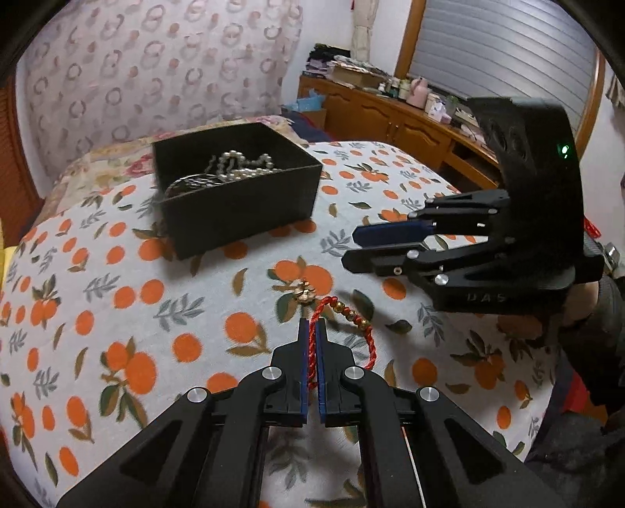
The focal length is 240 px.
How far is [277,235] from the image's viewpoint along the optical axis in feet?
0.661

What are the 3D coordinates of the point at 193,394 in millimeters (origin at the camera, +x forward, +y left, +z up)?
(63, 38, -42)

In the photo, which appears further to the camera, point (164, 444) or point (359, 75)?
point (359, 75)

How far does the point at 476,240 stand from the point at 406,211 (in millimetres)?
112

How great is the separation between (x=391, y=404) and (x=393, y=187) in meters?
0.292

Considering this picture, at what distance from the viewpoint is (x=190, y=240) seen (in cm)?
15.8

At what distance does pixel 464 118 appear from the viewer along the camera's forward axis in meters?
1.178

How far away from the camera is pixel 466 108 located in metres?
1.155

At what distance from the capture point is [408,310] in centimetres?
17.4

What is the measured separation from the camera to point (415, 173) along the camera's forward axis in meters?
0.355

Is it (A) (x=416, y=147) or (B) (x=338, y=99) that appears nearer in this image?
(A) (x=416, y=147)

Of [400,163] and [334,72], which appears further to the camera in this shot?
[334,72]

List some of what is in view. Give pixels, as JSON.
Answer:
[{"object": "bracelet", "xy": [354, 319]}]

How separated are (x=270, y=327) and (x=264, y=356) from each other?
0.065 feet

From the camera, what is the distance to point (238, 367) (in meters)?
0.126

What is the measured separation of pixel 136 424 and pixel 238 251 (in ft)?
0.480

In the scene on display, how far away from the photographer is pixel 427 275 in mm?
118

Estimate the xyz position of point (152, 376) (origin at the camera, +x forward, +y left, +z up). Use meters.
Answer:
(0.109, 0.095, -0.065)
